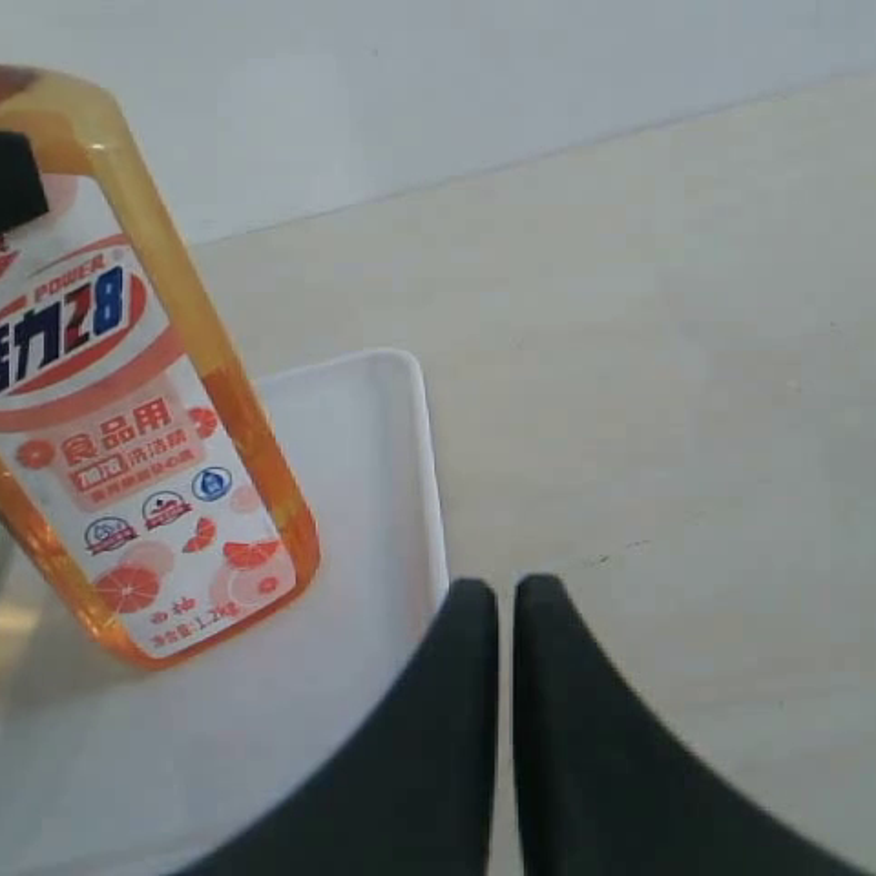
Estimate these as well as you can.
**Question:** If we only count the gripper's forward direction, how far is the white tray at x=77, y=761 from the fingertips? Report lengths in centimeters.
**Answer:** 16.2 centimeters.

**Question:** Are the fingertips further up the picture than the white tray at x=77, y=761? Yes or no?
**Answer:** Yes.

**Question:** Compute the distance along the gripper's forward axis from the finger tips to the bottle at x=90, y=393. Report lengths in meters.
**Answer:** 0.168 meters.

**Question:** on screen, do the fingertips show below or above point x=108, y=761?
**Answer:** Above.

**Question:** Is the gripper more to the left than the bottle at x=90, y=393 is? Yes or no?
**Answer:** No.

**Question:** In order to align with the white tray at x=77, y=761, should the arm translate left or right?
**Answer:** Left.

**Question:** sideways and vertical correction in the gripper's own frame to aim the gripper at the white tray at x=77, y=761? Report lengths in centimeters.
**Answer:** Left by 15.2 centimeters / down by 16.6 centimeters.

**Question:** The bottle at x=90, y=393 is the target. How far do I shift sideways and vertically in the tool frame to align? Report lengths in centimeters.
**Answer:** Left by 12.9 centimeters / down by 2.6 centimeters.

